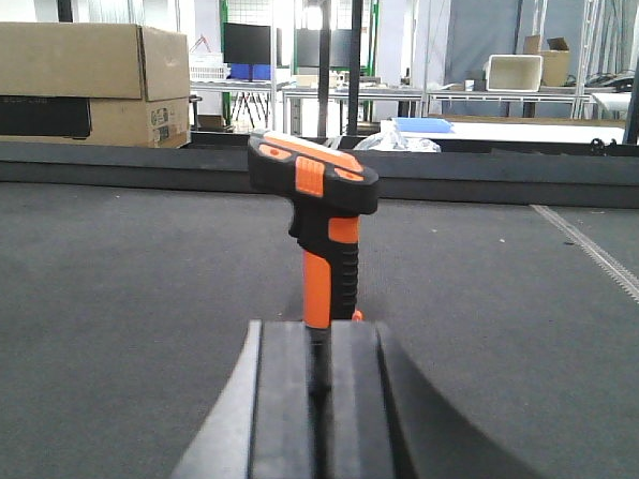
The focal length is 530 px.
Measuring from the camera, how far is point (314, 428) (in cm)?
11.3

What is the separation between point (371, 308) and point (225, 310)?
148 millimetres

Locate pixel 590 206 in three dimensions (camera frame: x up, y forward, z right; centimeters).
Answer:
(5.8, 92.4, 46.7)

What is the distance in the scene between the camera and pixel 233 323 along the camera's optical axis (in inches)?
20.28

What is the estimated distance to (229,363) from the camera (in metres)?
0.447

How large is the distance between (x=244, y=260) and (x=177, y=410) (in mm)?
299

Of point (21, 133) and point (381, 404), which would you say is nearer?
point (381, 404)

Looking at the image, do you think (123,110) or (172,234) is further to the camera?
(123,110)

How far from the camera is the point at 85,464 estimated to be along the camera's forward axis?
1.105 feet

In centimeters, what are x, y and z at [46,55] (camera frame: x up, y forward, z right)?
(34.3, 97.7, -50.6)

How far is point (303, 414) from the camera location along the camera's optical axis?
0.087 meters

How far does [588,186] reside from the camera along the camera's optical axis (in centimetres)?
91.6

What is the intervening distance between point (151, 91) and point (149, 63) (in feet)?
0.170

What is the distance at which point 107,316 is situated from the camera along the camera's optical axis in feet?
1.720

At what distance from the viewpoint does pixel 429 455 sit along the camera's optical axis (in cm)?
7.6

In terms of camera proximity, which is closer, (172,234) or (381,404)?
(381,404)

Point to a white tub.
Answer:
(513, 73)

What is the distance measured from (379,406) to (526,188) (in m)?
0.925
